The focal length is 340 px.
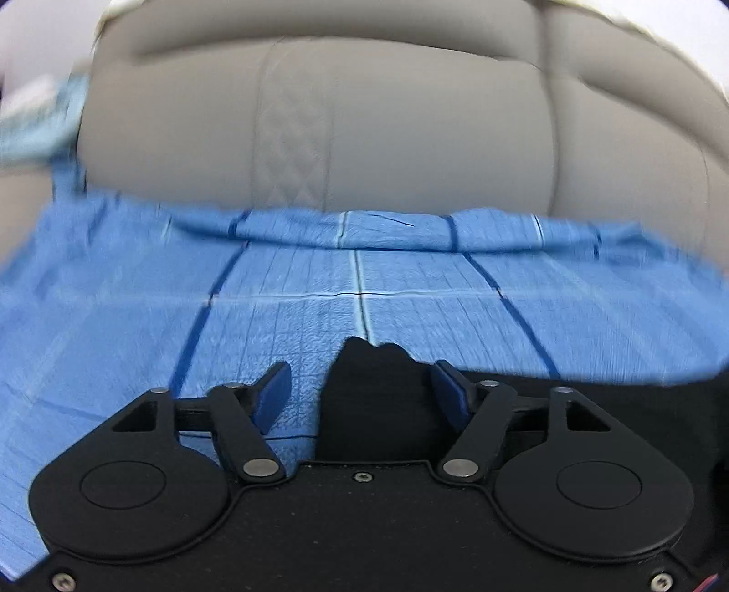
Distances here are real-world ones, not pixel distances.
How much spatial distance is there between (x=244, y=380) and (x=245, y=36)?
421 millimetres

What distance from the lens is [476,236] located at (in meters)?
0.32

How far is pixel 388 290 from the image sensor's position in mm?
243

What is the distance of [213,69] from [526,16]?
445 millimetres

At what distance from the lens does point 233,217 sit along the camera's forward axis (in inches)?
13.05

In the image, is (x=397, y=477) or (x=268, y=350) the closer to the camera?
(x=397, y=477)

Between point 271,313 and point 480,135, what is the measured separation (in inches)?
12.38

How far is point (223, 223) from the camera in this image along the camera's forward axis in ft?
1.05

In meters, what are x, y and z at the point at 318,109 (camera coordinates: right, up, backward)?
(-0.051, 0.197, -0.338)

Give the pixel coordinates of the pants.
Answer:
(369,383)

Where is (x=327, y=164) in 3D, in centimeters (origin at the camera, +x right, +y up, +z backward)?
(-4.0, 13.3, -35.3)

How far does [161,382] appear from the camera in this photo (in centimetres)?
15.2

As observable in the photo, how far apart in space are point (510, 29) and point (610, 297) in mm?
378

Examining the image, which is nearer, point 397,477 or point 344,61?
point 397,477

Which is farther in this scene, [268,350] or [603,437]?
[268,350]

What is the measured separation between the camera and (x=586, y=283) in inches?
11.06

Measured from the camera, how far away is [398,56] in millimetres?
339

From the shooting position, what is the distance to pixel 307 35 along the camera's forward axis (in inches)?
13.33
